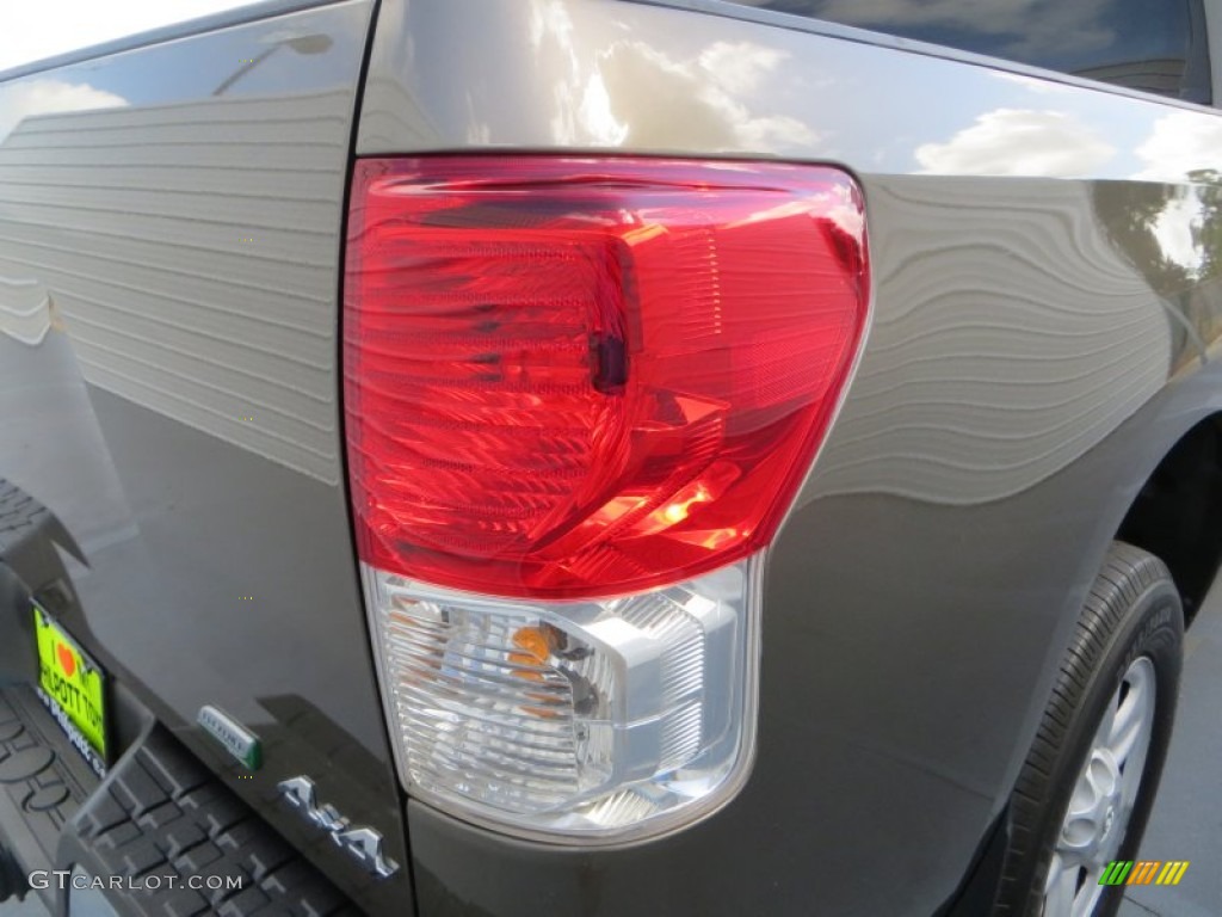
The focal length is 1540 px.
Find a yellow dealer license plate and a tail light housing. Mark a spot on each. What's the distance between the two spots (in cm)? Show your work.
Yellow dealer license plate: at (72, 690), depth ≈ 157.1 cm
Tail light housing: at (582, 465), depth ≈ 102.8 cm
Offset across the image ≈ 57.8 cm
Depth offset = 157.1 - 102.8 = 54.3 cm
Distance = √(offset across the image² + depth offset²) = √(57.8² + 54.3²) = 79.3 cm
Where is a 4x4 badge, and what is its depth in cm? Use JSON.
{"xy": [339, 826], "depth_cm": 122.2}
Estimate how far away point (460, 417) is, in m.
1.033
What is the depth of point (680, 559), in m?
1.059
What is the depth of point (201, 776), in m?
1.406
